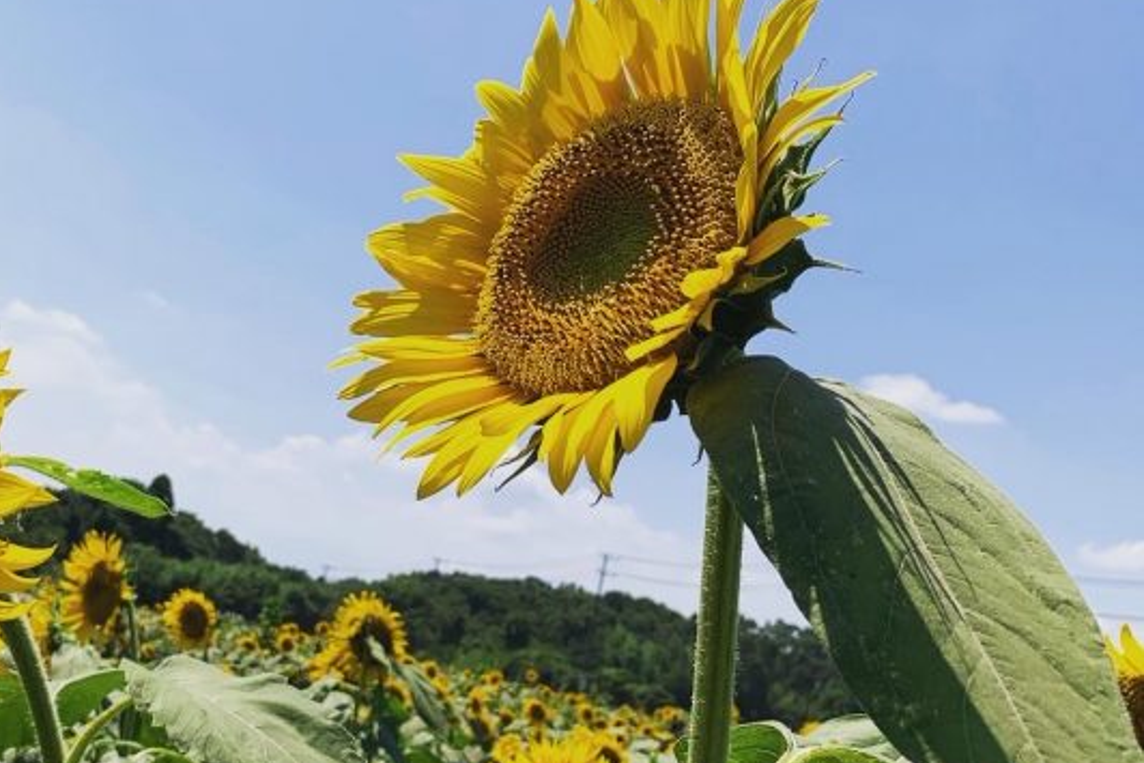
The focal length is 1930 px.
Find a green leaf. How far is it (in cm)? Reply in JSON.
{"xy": [274, 759], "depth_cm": 95.1}
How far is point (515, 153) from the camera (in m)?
0.913
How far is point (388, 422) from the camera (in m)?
0.825
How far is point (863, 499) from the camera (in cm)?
63.9
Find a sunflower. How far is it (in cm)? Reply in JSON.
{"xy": [598, 231], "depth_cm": 84.5}
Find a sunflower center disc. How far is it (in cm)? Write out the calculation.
Position in the image: (605, 243)
Opposite edges: (502, 377), (715, 108)
Apparent size = √((715 − 502)² + (377 − 108)²) = 343 px
Physical size ≈ 14.7 cm
Depth = focal length × physical size ÷ apparent size = 1930 × 14.7 ÷ 343 = 82.7 cm
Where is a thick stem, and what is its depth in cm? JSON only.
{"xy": [39, 710], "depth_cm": 101.0}
